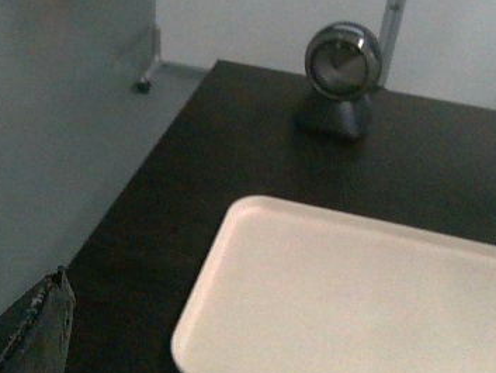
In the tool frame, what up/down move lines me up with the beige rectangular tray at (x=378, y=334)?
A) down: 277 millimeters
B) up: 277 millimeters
A) down: 277 millimeters
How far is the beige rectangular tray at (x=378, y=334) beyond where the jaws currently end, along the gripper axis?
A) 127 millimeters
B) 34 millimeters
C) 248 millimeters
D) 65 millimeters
C) 248 millimeters
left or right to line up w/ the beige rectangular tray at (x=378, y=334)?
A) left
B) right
B) right
